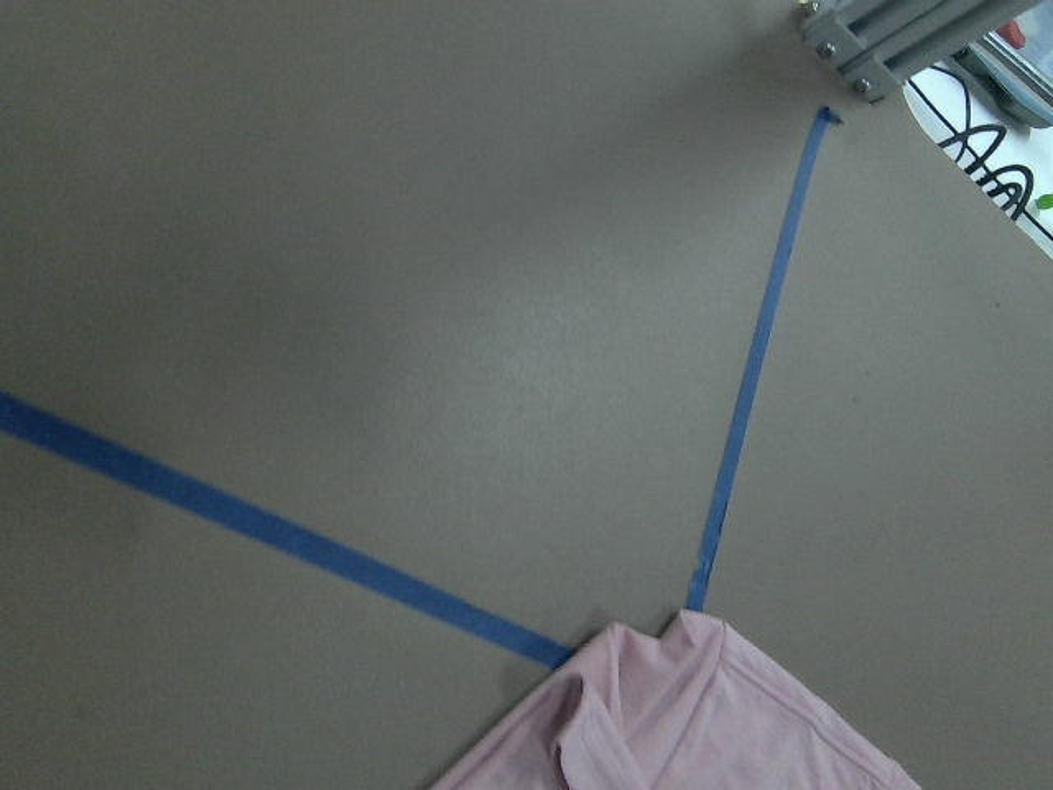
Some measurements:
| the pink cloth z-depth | 32 centimetres |
